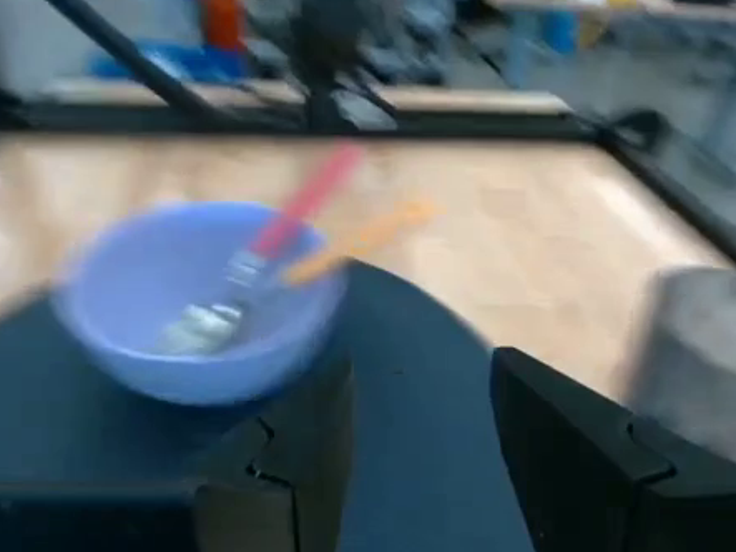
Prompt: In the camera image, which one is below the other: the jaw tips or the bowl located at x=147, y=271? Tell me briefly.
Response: In the camera image, the jaw tips are below the bowl located at x=147, y=271.

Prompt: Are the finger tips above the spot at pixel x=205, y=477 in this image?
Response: Yes.

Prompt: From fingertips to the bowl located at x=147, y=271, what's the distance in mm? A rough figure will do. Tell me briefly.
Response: The bowl is 282 mm away.

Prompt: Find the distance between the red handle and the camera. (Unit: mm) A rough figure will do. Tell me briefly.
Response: Looks like 360 mm.

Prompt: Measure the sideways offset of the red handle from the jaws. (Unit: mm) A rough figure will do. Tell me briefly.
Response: Looks like 33 mm left.

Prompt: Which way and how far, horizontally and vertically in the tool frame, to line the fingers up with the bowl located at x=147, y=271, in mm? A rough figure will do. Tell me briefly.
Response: The gripper should go 153 mm left and 62 mm down.

